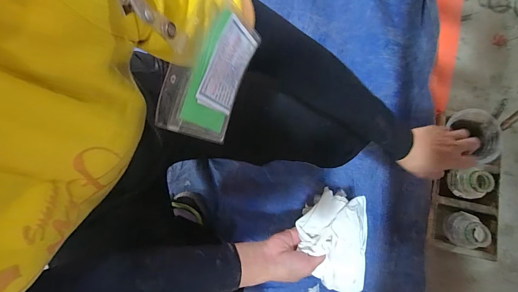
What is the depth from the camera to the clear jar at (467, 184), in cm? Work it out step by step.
Edge pixels: (447, 187), (495, 181)
True size across the view ≈ 9.6 cm
Apparent size = √((495 - 447)² + (187 - 181)²) = 48 px
Focal length ≈ 280 px
Distance from the camera = focal length · true size / apparent size = 280 · 9.6 / 48 = 56.0 cm
